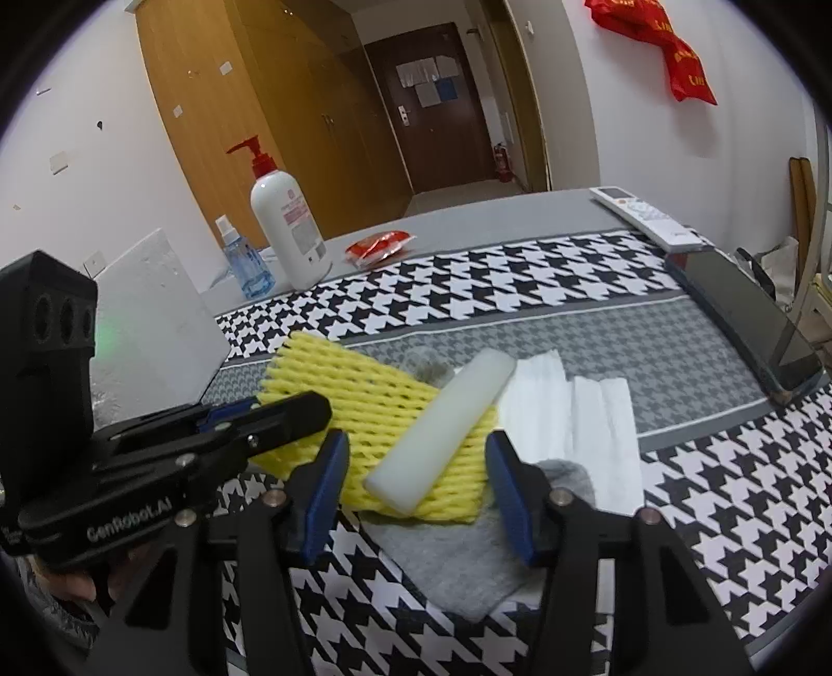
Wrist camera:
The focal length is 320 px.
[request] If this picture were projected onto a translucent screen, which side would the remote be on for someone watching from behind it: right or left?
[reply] left
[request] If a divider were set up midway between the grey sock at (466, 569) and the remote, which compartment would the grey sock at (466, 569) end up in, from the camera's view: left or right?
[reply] left
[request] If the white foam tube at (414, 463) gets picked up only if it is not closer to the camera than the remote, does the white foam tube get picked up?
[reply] no
